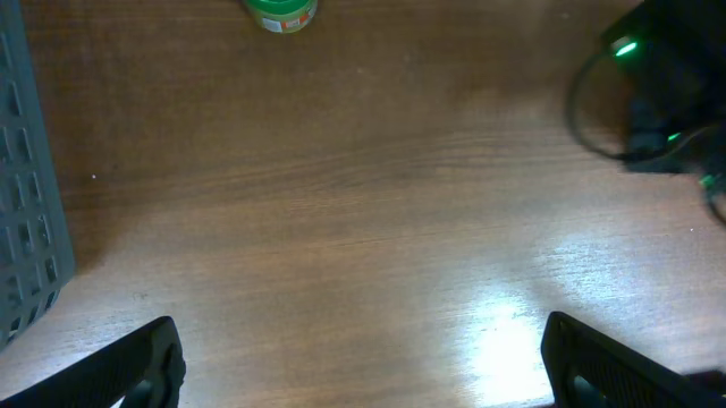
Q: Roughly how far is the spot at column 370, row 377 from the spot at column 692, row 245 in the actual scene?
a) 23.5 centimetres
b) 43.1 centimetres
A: b
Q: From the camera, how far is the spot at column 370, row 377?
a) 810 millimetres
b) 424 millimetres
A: b
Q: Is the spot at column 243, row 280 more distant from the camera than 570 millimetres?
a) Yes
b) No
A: b
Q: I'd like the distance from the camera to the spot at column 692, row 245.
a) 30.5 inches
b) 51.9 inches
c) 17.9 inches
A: c
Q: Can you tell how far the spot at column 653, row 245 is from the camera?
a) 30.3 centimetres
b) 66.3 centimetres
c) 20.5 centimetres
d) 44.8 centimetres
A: d
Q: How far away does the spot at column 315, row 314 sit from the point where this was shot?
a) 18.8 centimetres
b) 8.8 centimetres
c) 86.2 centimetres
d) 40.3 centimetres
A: d
